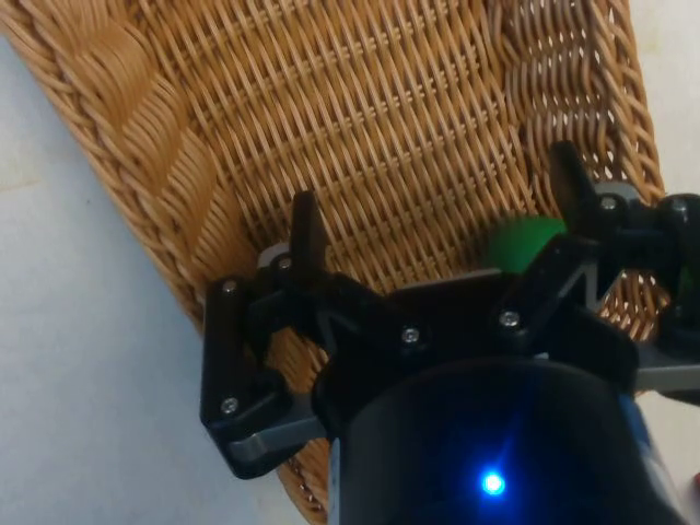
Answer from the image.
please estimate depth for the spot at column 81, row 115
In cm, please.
around 20.7 cm

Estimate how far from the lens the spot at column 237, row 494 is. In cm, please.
around 35.9 cm

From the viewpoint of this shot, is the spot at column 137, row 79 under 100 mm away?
no

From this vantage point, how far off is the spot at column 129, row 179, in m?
around 0.215 m

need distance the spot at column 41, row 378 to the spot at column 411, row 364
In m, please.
around 0.238 m

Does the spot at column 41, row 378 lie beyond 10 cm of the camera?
yes

